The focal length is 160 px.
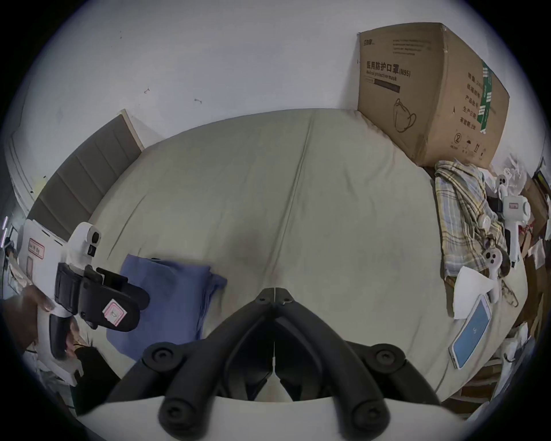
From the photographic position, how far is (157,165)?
580mm

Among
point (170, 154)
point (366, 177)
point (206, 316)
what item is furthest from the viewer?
point (170, 154)

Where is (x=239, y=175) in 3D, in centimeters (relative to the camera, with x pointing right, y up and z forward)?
(-9.4, 11.7, 40.4)

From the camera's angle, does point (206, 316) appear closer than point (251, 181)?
Yes

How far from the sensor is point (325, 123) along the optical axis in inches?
22.76

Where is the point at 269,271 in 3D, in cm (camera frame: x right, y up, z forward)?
(-1.0, -7.8, 24.1)

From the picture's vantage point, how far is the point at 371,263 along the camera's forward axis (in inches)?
8.83

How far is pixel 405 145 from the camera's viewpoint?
1.350 ft

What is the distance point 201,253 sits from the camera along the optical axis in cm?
27.5

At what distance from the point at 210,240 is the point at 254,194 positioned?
13.6cm

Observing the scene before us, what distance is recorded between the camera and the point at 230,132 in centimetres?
63.2

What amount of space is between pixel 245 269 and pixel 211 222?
130 millimetres

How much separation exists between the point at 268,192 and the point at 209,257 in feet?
0.59

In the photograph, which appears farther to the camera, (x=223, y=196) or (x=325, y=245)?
(x=223, y=196)

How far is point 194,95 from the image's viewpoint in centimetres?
68.9

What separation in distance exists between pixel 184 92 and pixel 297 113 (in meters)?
0.68

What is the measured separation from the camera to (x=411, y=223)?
253 millimetres

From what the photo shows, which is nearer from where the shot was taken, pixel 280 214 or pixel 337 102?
pixel 280 214

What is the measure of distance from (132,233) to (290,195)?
17.13 inches

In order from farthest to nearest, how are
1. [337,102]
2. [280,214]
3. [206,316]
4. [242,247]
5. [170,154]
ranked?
1. [337,102]
2. [170,154]
3. [280,214]
4. [242,247]
5. [206,316]

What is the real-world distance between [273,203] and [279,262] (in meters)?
0.13

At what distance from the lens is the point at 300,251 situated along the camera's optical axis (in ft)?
0.84

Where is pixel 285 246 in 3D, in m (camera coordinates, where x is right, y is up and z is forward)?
(0.017, -0.042, 0.264)
